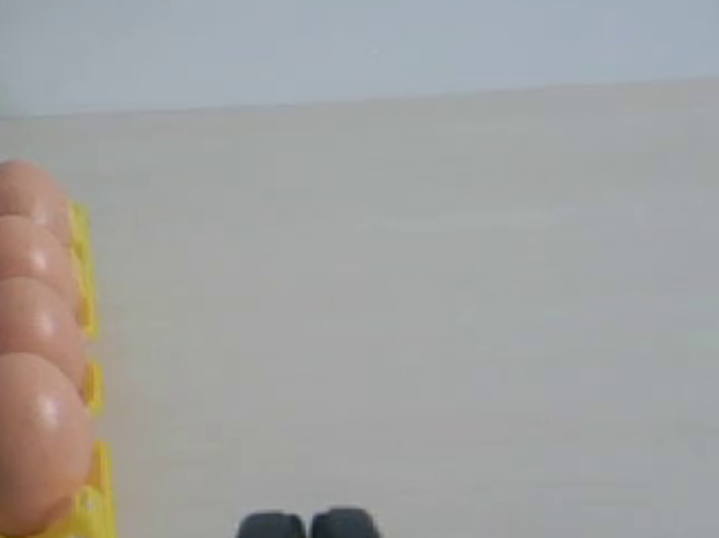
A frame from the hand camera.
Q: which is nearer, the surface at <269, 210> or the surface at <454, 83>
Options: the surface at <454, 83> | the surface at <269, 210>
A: the surface at <269, 210>
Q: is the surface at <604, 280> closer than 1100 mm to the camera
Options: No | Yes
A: Yes
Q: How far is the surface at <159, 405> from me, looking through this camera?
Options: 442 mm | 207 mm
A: 442 mm
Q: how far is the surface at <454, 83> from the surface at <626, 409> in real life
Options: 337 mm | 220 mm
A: 337 mm
